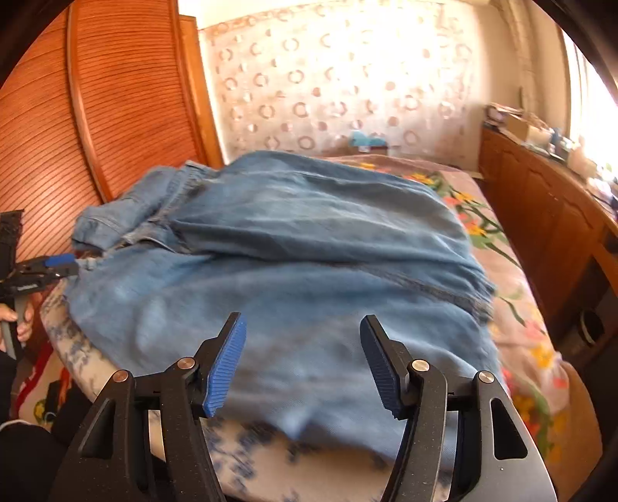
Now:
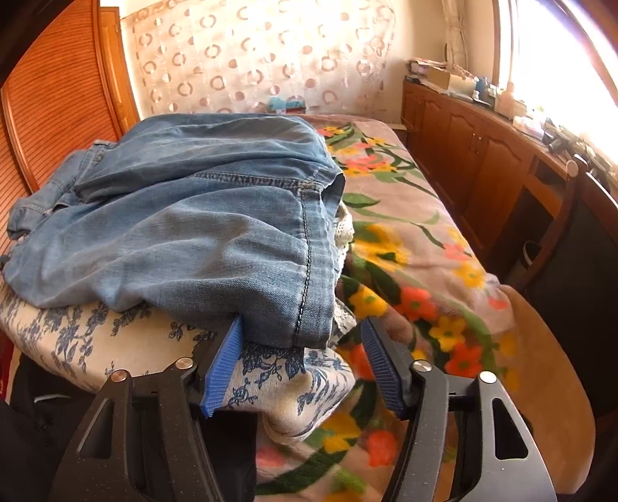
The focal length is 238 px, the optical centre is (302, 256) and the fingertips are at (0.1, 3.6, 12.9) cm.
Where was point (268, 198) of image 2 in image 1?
[455, 324]
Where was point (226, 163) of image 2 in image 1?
[399, 260]
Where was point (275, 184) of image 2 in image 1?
[453, 300]
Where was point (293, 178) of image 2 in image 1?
[467, 294]
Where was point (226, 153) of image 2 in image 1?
[396, 246]
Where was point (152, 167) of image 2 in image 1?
[301, 239]
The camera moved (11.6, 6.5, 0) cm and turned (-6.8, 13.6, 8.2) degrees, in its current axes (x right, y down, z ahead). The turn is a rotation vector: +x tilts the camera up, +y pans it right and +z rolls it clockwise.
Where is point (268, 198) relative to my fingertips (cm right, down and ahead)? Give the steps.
Match in image 1: (455, 324)
Lens distortion: too large to triangulate
Depth by eye ≈ 18.8 cm
Right of the camera = (x - centre x) * depth / focal length = (268 - 302) * 18.8 / 238 = -2.7 cm
Down from the camera = (y - centre y) * depth / focal length = (198 - 256) * 18.8 / 238 = -4.6 cm
Offset = (right, down, depth) - fingertips = (-2.7, -4.6, 18.8) - (0.1, 3.6, 12.9) = (-2.8, -8.2, 5.9) cm
Between the fingers? no
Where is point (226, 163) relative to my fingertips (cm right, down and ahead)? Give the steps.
Match in image 1: (399, 260)
Lens distortion: too large to triangulate
Depth by eye ≈ 22.7 cm
Right of the camera ≈ -8.0 cm
Down from the camera ≈ -9.7 cm
Offset = (right, down, depth) - fingertips = (-8.0, -9.7, 22.7) - (0.1, 3.6, 12.9) = (-8.1, -13.3, 9.8) cm
Between the fingers? no
